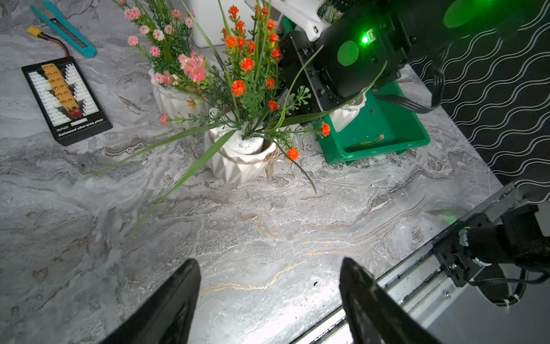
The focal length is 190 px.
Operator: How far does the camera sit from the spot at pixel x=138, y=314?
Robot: The depth is 2.5 inches.
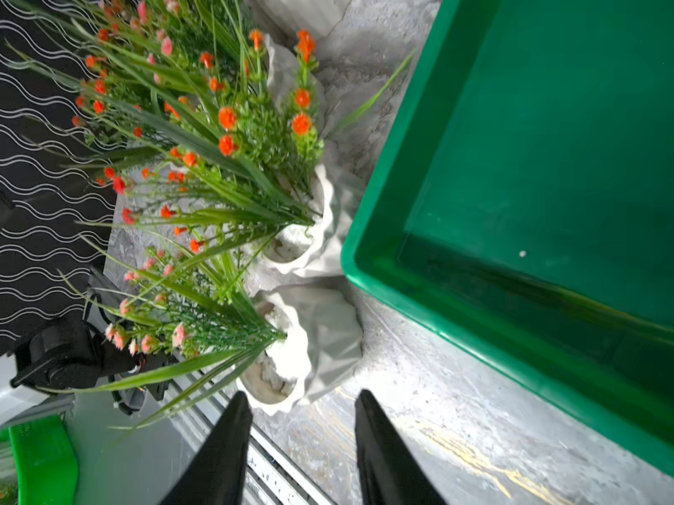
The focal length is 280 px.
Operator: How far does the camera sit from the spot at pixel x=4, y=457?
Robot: The depth is 20.5 inches.
